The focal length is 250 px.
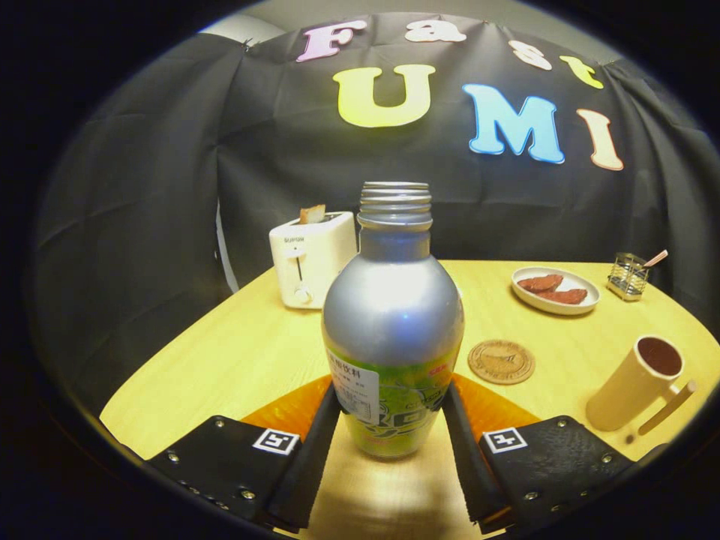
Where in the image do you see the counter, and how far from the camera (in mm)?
(243, 352), 330 mm

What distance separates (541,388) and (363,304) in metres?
0.276

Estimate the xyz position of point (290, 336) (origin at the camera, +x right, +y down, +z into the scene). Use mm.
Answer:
(-113, 118, 367)

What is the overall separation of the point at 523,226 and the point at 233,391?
2.694ft

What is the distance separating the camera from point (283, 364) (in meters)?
0.302

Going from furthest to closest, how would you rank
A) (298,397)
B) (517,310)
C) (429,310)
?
(517,310)
(298,397)
(429,310)

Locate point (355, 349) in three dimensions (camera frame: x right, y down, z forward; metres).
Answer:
(-0.002, 0.033, 0.086)

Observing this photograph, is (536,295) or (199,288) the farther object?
(199,288)

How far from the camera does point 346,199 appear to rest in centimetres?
66.6

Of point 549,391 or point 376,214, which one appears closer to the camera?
point 376,214

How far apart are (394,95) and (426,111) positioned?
0.110m

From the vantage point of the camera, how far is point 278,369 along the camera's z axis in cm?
29.2

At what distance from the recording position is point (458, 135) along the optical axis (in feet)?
1.789

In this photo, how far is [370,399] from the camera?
0.094 metres

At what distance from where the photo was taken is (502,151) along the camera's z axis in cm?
53.9

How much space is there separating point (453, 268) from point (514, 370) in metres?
0.380

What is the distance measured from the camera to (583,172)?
0.487 m

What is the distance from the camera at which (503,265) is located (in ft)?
1.864
